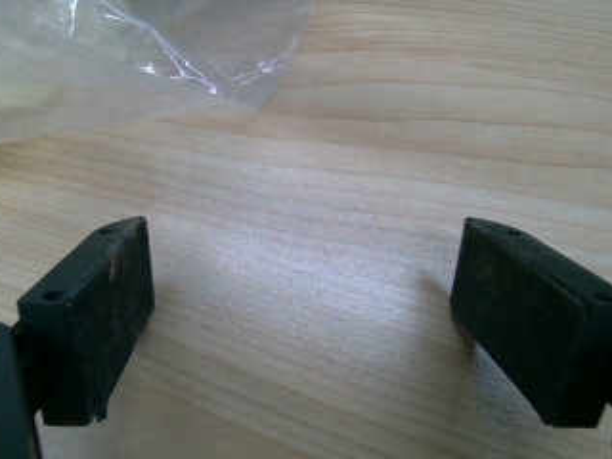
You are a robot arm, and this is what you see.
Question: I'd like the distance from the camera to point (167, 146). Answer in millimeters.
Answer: Roughly 125 mm from the viewpoint.

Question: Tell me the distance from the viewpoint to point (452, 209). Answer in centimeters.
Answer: I'd say 12.2 cm.

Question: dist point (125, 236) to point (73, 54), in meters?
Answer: That's roughly 0.101 m.

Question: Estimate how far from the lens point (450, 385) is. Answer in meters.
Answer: Its depth is about 0.100 m.

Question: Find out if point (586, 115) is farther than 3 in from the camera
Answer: Yes.

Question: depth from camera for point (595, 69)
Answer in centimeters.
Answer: Somewhere near 15.4 cm.

